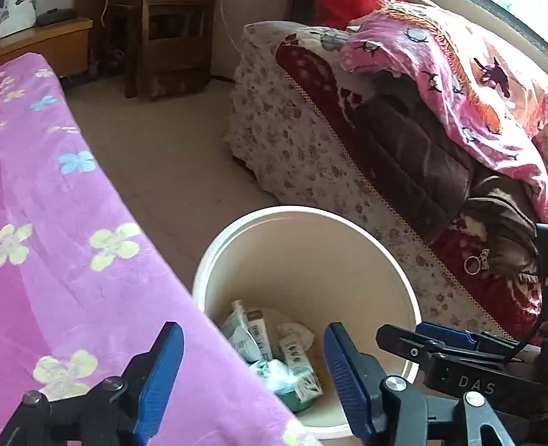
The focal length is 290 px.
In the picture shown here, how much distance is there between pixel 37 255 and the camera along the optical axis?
5.35 inches

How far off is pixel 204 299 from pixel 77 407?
18.8cm

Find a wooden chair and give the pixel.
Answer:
(167, 11)

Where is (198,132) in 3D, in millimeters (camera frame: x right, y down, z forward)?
(-281, -350, 1040)

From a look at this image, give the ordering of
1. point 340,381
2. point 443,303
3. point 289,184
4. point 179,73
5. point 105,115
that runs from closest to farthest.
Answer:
point 340,381 < point 443,303 < point 289,184 < point 105,115 < point 179,73

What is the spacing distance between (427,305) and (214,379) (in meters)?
0.577

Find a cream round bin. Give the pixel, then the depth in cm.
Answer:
(299, 214), 34.9 cm

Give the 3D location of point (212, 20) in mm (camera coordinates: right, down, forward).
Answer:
(-258, -961, 1083)

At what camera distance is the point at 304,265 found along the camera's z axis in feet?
1.345

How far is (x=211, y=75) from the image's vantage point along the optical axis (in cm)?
138.2

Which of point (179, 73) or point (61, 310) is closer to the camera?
point (61, 310)

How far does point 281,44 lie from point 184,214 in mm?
506

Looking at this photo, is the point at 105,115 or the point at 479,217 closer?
the point at 479,217

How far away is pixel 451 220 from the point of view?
453mm

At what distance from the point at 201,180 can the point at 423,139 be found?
2.096 ft

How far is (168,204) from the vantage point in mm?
768

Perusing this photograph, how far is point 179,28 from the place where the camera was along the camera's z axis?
110.3 centimetres

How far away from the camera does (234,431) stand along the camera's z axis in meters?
0.111

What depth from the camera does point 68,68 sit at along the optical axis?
2.939ft
